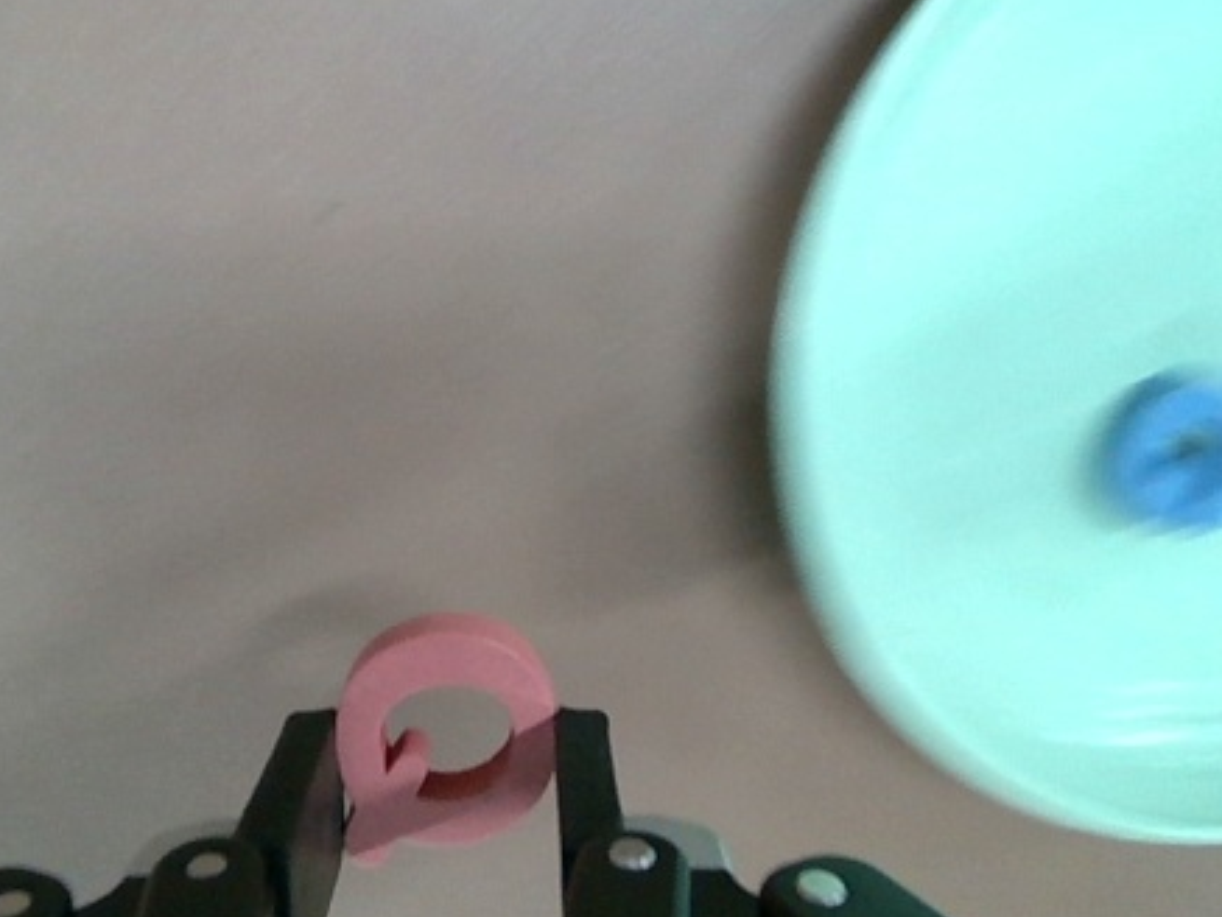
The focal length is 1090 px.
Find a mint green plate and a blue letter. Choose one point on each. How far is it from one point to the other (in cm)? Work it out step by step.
Mint green plate: pixel (1013, 342), depth ≈ 20.8 cm
Blue letter: pixel (1181, 454), depth ≈ 21.0 cm
Gap across the image ≈ 4.1 cm
Depth gap = 21.0 - 20.8 = 0.2 cm
Straight-line distance = √(gap across the image² + depth gap²) = √(4.1² + 0.2²) = 4.1 cm
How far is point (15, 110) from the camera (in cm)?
18.9
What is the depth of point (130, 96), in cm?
19.0
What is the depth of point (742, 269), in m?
0.20
